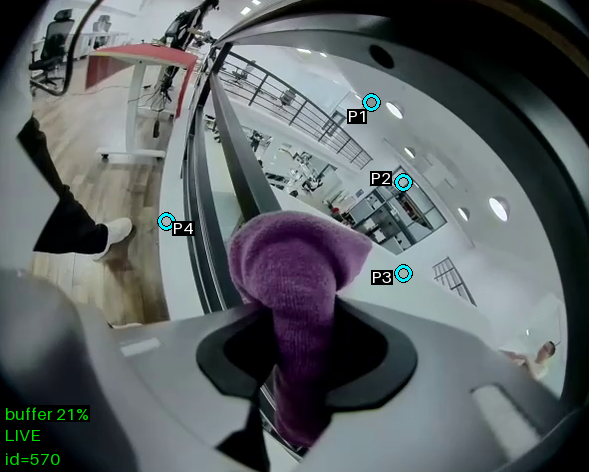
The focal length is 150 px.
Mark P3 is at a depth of 1.22 m.
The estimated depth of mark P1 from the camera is 3.37 m.
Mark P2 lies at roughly 5.66 m from the camera.
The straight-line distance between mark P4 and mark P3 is 1.87 m.
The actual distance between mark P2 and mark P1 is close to 3.92 m.
